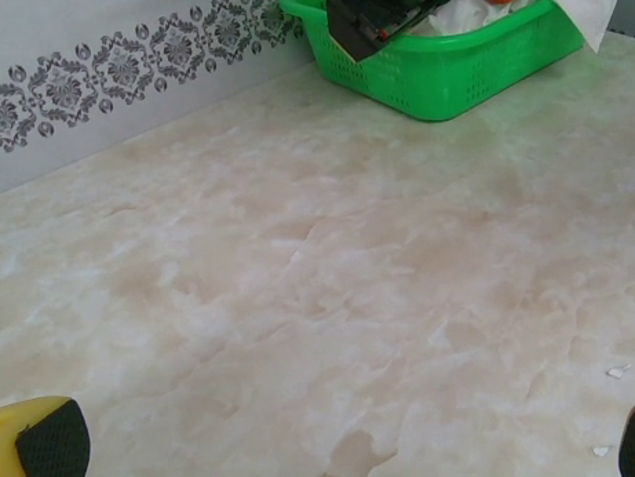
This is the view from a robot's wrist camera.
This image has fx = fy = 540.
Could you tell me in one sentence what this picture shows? A mostly bare, pale marbled surface with a green plastic basket of assorted things at the back, beside a light wall with a dark ornamental border, and yellow and black gripper tips at the lower edges.
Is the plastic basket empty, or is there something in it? The basket has several things in it, some sticking up above its rim.
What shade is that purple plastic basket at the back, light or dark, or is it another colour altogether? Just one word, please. Green
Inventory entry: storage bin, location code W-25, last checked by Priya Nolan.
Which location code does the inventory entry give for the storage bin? The storage bin's location code is W-25.
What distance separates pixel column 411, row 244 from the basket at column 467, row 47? approx 18.2 cm
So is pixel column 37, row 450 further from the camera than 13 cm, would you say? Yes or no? No
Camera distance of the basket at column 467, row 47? I'd say 45.0 cm.
